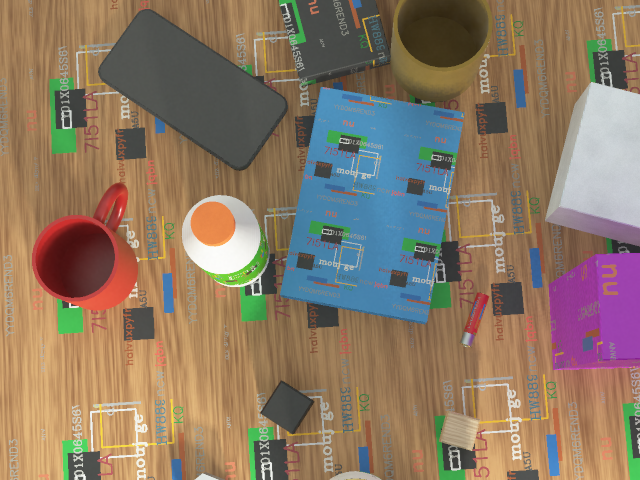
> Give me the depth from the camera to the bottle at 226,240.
84.3 cm
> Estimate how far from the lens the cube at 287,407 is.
95.4 cm
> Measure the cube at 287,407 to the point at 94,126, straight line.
28.8 cm
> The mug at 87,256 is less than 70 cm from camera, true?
no
